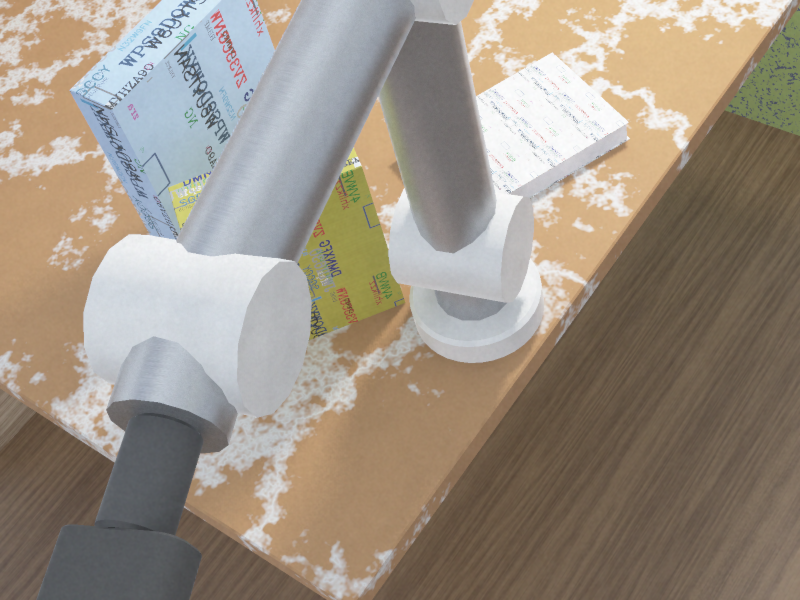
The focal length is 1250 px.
**Question:** Which is closer to where the photo was taken from, the spot at 499,153 or the spot at 150,0?
**Answer:** spot at 499,153

**Question:** How far apart are the spot at 150,0 and the spot at 448,581 in real space, point to point? Use m. Leave out the unit.
**Answer:** 0.87

**Question:** distance from camera to the spot at 25,258? Use m. Leave out the unit.
**Answer:** 1.36

**Question:** I want to know how far the spot at 289,269 is from the camera. Use m. Leave out the unit.
**Answer:** 0.75

